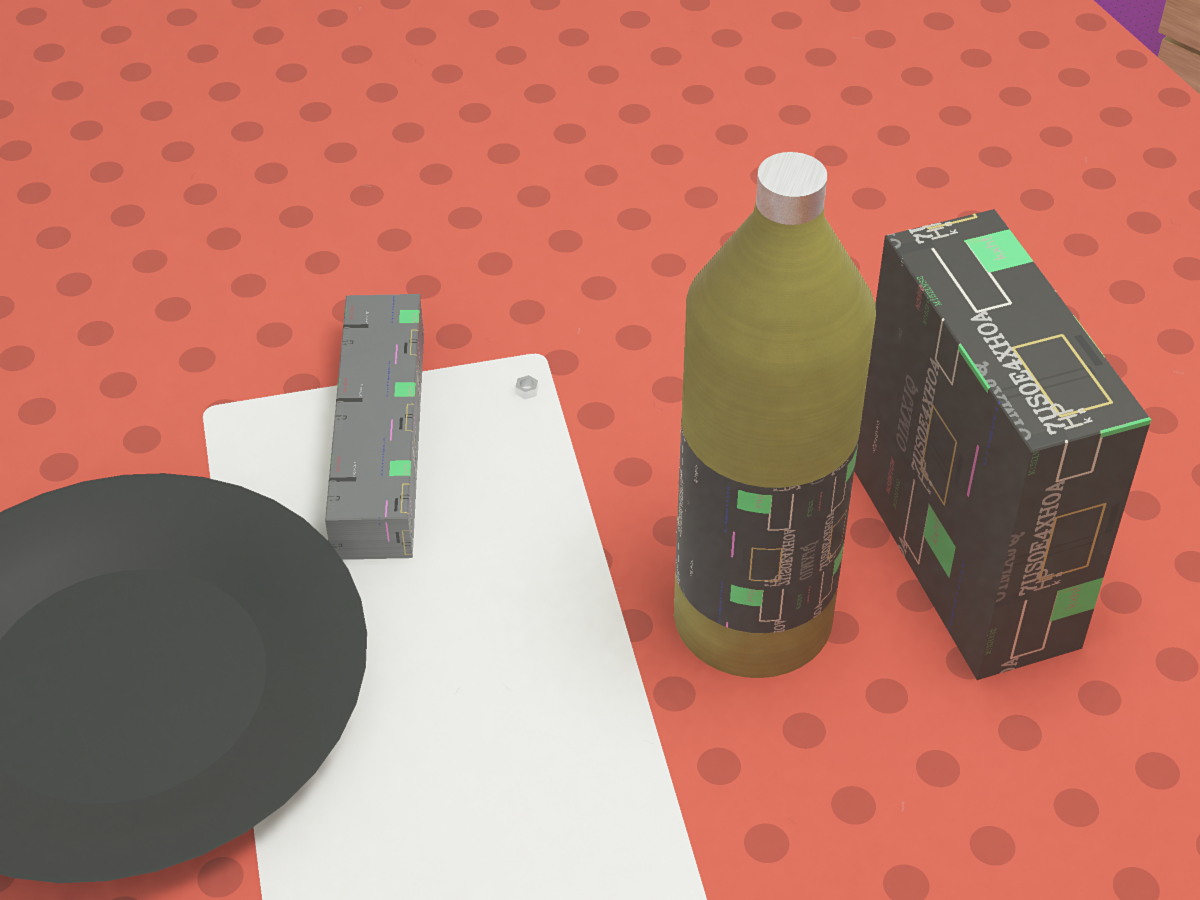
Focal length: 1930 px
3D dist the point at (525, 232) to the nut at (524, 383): 144 millimetres.
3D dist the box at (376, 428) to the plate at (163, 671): 185 millimetres.
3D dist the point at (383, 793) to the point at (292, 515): 180 millimetres.
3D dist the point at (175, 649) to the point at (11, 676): 87 millimetres.
